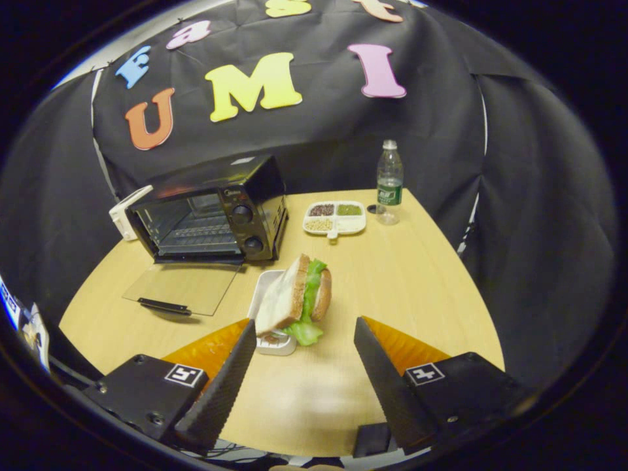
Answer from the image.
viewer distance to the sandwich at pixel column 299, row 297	20.4 cm
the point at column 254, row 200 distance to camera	34.2 cm
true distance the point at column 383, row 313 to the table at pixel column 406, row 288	7.3 cm
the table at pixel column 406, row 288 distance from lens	33.6 cm
